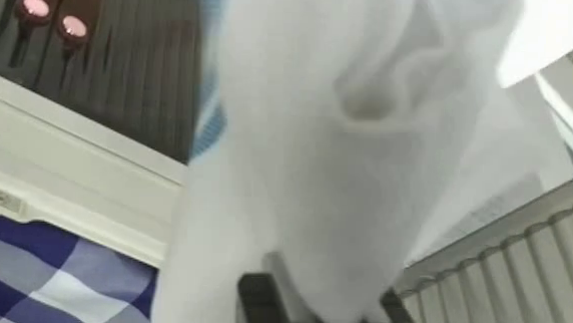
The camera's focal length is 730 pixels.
pixel (306, 78) depth (from camera) (m): 0.150
estimated depth of pixel (325, 154) (m): 0.149
estimated depth of pixel (154, 177) (m): 0.381
distance camera to pixel (80, 279) (m): 0.368
